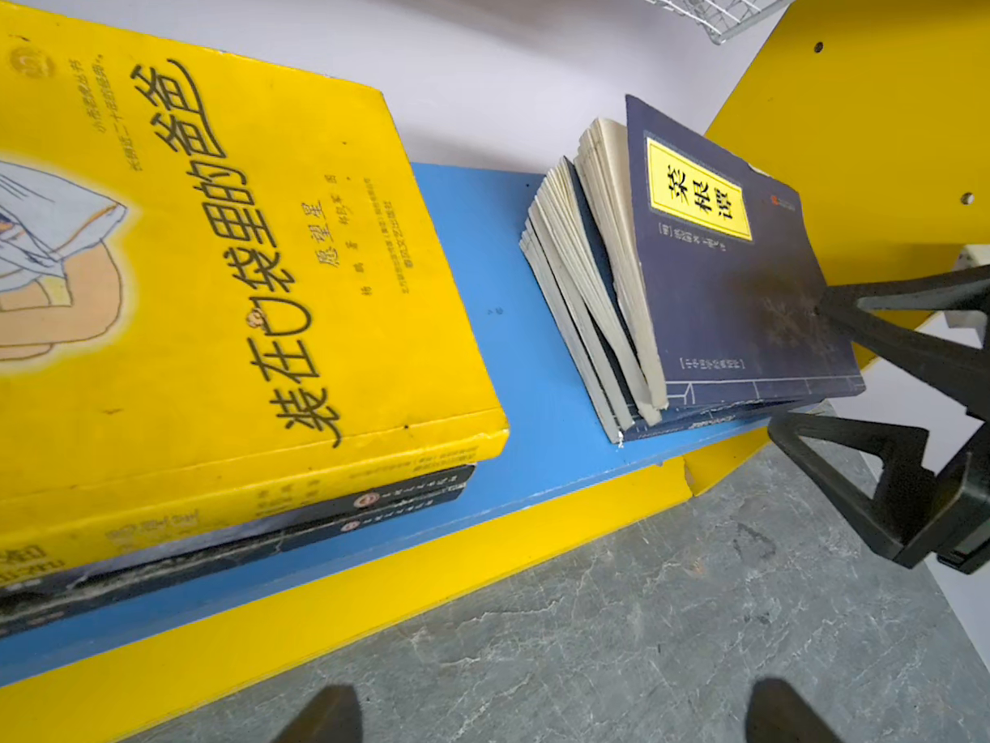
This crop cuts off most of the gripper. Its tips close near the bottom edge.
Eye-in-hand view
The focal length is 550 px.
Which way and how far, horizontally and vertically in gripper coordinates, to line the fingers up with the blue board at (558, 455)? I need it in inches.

right 0.4 in; down 1.7 in

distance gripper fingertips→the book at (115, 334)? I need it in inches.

5.0 in

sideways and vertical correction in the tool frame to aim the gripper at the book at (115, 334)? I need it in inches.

left 4.0 in; up 1.7 in

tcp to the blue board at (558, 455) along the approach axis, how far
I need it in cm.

15.1 cm

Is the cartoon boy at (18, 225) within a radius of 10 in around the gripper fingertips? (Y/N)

Y

